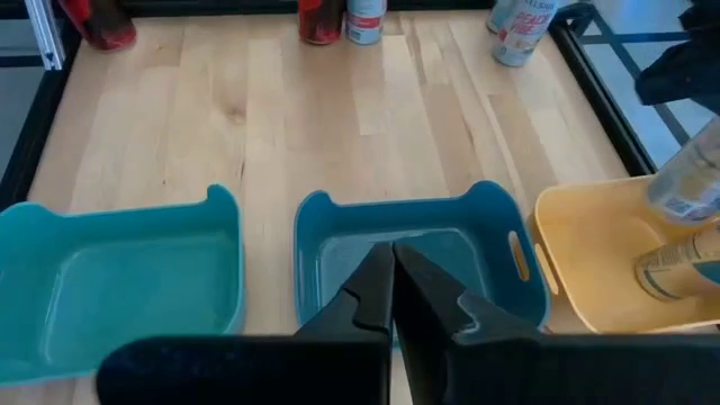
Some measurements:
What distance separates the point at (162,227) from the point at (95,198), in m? Approximately 0.106 m.
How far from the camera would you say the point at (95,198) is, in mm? Close to 402 mm.
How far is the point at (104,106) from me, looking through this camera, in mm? That's 464 mm.
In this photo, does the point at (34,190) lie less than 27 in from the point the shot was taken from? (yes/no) yes
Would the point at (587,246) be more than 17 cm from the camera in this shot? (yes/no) yes
